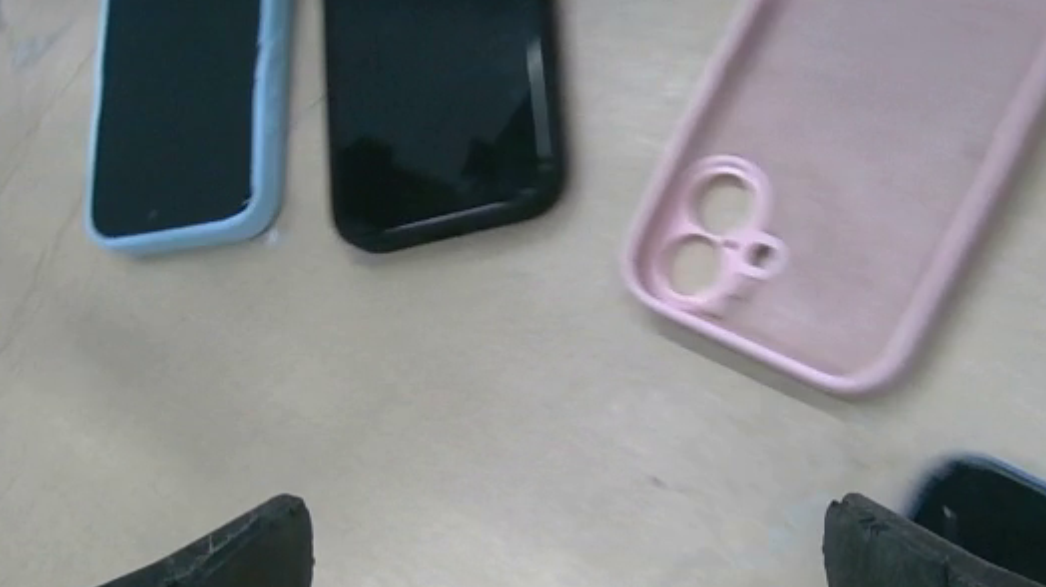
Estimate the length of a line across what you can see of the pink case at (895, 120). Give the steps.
Actual size ≈ 7.8 cm
Opposite edges: (727, 33), (1005, 178)
Size in the image = √((1005 − 727)² + (178 − 33)²) = 314 px
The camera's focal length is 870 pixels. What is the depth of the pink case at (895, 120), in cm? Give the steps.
Depth = focal length × actual size / size in the image = 870 × 7.8 / 314 = 21.6 cm
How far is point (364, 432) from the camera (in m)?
0.260
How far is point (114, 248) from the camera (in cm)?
29.2
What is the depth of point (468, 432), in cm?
24.8
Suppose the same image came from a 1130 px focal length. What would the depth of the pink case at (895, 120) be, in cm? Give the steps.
Depth = focal length × actual size / size in the image = 1130 × 7.8 / 314 = 28.1 cm
